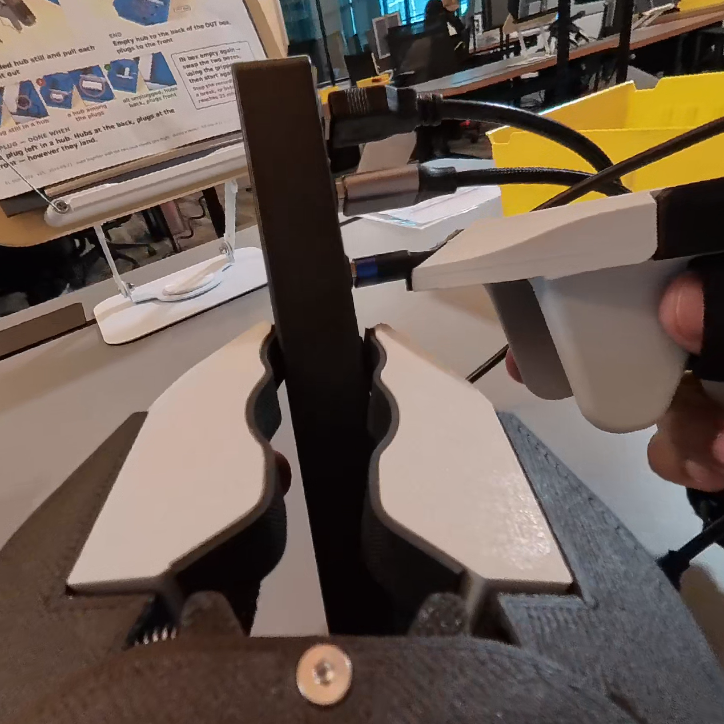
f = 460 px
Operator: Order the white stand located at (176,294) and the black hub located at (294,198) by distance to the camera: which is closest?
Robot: the black hub
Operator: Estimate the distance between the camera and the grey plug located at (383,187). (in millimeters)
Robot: 127 millimetres
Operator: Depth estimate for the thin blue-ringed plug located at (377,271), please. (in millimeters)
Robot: 129 millimetres
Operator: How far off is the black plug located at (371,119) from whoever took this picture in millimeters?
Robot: 124 millimetres
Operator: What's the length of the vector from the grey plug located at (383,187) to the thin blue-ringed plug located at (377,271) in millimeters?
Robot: 23 millimetres
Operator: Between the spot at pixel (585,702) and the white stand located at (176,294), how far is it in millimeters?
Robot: 543 millimetres
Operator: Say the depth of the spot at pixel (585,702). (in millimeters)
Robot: 50 millimetres
